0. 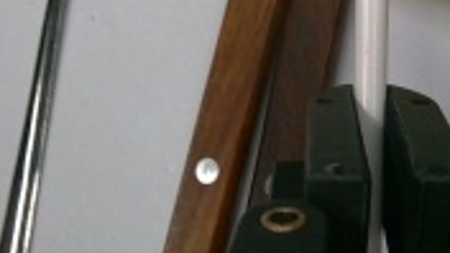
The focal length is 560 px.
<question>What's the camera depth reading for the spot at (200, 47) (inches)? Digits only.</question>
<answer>6</answer>
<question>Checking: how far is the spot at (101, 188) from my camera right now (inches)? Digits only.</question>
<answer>6</answer>
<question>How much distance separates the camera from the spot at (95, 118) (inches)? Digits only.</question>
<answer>6</answer>
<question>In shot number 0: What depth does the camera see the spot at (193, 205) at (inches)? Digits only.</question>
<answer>5</answer>
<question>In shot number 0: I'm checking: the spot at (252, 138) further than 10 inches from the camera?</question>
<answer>no</answer>
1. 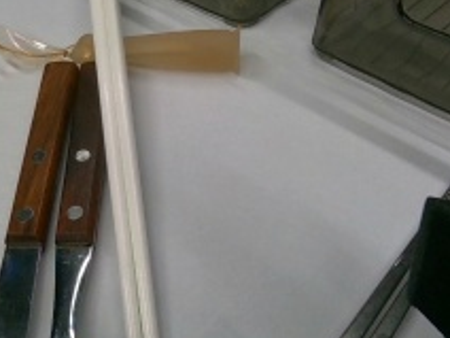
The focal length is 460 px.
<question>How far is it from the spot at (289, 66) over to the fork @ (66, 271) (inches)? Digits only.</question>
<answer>5</answer>
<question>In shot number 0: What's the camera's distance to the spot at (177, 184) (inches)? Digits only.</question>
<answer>6</answer>
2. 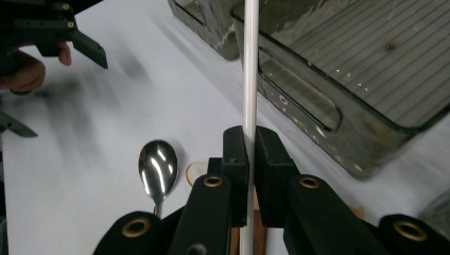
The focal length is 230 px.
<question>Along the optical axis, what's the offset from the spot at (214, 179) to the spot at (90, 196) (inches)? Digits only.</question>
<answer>6</answer>
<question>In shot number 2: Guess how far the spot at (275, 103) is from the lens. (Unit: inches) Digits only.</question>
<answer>8</answer>
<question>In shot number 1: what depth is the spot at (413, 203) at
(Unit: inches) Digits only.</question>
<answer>7</answer>
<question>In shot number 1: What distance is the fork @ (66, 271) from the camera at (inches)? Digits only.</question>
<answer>6</answer>
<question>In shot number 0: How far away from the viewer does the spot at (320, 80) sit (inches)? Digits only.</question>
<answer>5</answer>
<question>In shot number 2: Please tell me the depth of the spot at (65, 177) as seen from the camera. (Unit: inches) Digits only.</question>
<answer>9</answer>
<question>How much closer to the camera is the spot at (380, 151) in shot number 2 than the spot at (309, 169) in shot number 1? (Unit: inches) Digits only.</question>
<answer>2</answer>
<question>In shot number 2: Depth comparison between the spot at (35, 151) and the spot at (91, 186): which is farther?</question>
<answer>spot at (35, 151)</answer>
